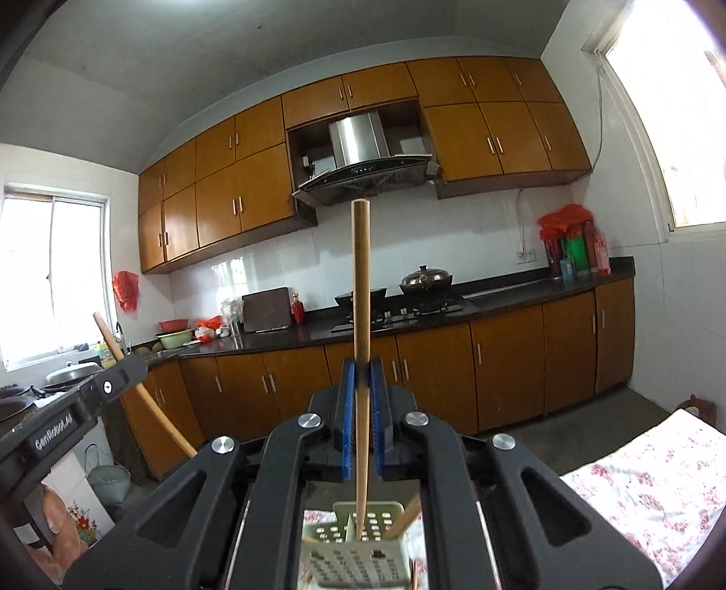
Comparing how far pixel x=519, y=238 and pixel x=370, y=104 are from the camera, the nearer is pixel x=370, y=104.
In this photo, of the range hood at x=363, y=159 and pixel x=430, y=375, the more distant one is the range hood at x=363, y=159.
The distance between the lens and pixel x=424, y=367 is 5 feet.
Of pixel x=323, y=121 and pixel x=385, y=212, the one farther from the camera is pixel x=385, y=212.
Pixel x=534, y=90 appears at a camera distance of 4 feet.
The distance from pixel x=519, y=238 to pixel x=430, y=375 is 4 feet.
